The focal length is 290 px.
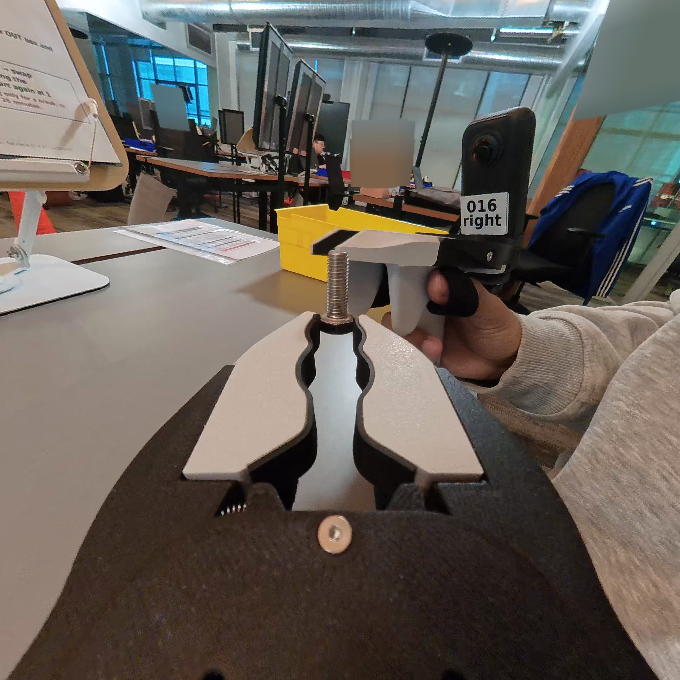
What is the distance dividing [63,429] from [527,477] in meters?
0.275

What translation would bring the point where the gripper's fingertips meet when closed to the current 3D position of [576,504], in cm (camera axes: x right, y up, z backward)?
(15.2, -11.4, -3.8)

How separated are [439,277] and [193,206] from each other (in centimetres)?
352.3

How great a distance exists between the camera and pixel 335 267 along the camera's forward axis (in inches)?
4.79

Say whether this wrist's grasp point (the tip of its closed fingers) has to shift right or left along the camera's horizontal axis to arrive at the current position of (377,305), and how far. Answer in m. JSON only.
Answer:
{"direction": "right", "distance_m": 0.030}

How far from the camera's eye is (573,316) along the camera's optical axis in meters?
0.242

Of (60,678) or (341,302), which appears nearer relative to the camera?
(60,678)

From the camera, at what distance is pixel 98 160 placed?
1.087ft

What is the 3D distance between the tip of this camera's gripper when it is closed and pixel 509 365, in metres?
0.161

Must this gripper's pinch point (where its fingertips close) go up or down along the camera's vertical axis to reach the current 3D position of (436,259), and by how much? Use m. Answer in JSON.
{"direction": "up", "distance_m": 0.035}

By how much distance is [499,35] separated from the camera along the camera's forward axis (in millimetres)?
4431

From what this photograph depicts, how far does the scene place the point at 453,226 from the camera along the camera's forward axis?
60.43 inches

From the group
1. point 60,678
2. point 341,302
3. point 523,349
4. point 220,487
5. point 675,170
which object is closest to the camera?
point 60,678

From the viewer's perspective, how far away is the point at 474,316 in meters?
0.199

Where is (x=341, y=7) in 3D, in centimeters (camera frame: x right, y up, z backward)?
(1.7, 465.4, -399.9)

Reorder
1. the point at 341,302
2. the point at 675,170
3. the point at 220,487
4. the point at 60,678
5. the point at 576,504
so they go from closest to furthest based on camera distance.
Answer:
1. the point at 60,678
2. the point at 220,487
3. the point at 341,302
4. the point at 576,504
5. the point at 675,170

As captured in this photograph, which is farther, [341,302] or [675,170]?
[675,170]

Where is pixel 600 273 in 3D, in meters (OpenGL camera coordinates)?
(1.643, 0.417, -1.802)

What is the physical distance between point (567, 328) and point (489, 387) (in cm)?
7.9

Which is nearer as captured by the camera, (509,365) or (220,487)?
(220,487)

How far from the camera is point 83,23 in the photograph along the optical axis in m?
4.947

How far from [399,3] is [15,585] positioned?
19.105 feet

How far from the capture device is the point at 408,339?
0.670 ft

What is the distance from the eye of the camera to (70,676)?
3.6cm

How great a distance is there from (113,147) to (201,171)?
1999 millimetres

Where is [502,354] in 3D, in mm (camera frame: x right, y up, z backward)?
(122, -11, -215)

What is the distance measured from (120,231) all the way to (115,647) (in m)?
0.749
